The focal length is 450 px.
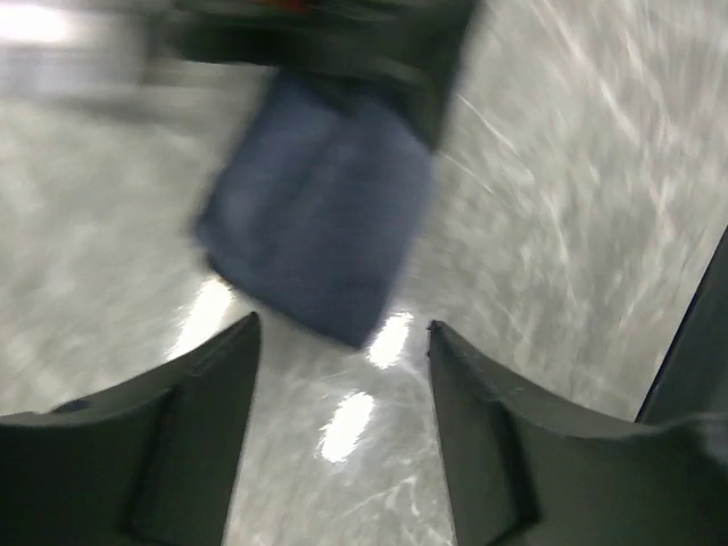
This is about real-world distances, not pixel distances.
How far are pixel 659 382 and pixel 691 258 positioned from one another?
3.19 inches

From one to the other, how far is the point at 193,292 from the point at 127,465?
0.180 meters

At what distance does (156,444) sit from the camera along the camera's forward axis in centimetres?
7.7

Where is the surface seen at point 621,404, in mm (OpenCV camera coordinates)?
(163, 81, 277)

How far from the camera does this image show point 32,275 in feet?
0.744

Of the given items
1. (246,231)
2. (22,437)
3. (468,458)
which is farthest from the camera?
(246,231)

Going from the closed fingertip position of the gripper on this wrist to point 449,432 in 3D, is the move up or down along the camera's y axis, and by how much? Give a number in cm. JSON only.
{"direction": "down", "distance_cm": 2.4}

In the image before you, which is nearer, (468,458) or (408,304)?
(468,458)

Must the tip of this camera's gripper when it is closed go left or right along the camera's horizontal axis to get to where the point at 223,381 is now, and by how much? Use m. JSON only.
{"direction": "left", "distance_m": 0.029}

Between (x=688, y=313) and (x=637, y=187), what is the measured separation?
8.8 cm

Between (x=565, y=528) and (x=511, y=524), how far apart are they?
0.015 m

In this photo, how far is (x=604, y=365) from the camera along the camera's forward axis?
27.4cm

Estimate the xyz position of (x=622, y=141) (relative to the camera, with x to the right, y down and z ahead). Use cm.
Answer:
(15.9, -8.2, 26.9)

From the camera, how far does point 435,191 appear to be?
25.4 centimetres

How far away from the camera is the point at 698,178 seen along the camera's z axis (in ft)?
0.909

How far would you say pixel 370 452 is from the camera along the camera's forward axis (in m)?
0.256

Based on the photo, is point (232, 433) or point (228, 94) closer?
point (232, 433)

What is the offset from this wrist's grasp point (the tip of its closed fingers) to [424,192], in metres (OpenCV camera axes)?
(0.035, -0.057, 0.060)

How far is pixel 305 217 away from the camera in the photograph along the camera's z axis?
211 mm

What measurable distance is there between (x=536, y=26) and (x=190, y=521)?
0.958 ft

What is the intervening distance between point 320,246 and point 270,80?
10.1 centimetres

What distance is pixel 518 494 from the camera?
6.6 centimetres

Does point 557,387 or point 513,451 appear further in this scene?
point 557,387

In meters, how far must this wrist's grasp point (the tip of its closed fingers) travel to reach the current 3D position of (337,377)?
0.109

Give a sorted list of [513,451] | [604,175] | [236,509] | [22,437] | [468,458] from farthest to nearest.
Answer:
[604,175] → [236,509] → [468,458] → [513,451] → [22,437]

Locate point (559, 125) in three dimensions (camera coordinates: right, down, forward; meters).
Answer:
(0.117, -0.089, 0.263)

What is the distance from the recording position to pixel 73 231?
228 mm
